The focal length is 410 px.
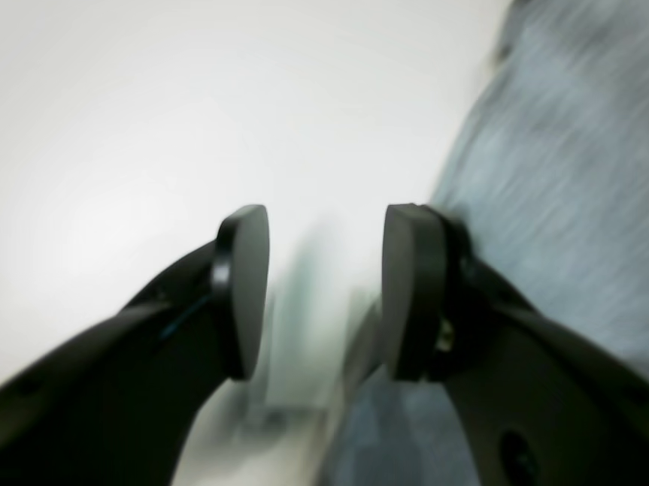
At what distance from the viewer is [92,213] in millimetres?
167

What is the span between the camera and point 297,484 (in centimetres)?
16.5

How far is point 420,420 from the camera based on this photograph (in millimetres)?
170

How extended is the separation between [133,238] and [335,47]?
0.388 feet

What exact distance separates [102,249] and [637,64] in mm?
260

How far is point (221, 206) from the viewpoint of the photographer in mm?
172

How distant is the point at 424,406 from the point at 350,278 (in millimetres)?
63

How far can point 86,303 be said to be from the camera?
0.16 m

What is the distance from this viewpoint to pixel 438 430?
0.555ft

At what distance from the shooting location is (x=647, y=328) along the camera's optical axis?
186 mm

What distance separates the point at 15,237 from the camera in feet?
0.54

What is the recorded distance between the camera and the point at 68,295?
0.16 meters

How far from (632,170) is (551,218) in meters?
0.05

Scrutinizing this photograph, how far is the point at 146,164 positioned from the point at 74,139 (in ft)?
0.10

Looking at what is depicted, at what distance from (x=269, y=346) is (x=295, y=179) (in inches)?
2.80

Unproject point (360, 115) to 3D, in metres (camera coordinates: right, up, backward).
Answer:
(0.016, 0.056, -0.182)

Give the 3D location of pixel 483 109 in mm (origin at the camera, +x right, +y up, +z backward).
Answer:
(74, 62, -188)

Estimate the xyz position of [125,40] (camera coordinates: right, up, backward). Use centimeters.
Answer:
(-8.2, 8.4, -17.5)
